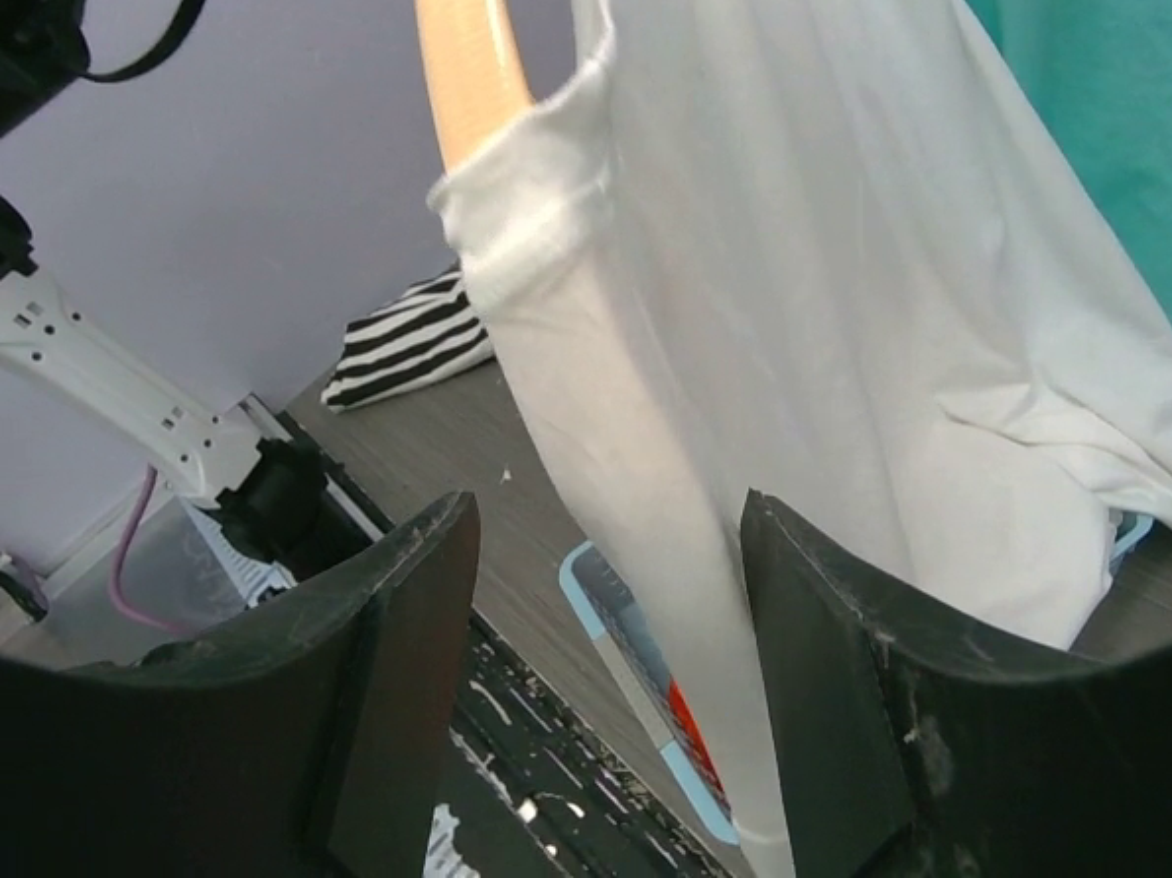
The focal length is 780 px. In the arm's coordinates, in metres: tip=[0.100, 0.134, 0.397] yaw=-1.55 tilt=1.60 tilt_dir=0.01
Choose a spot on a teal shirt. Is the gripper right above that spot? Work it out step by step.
Teal shirt: pixel (1127, 32)
Spot straight below the gripper: (608, 507)
Gap right in the image: about 0.224 m
Gap up in the image: about 0.294 m
Image right, in the arm's axes = (cos(yaw), sin(yaw)) = (cos(-1.55), sin(-1.55)) = (0.021, -1.000)
Image up, in the arm's axes = (-sin(yaw), cos(yaw)) = (1.000, 0.021)
Move = gap right * image right + gap up * image up = 0.224 * (0.021, -1.000) + 0.294 * (1.000, 0.021) = (0.299, -0.218) m
Goal = tip + move = (0.100, 0.134) + (0.299, -0.218) = (0.399, -0.084) m
Length of the move = sqrt(0.299^2 + (-0.218)^2) = 0.370 m
Lined up (within 0.02 m)? 0.370 >= 0.02, so no
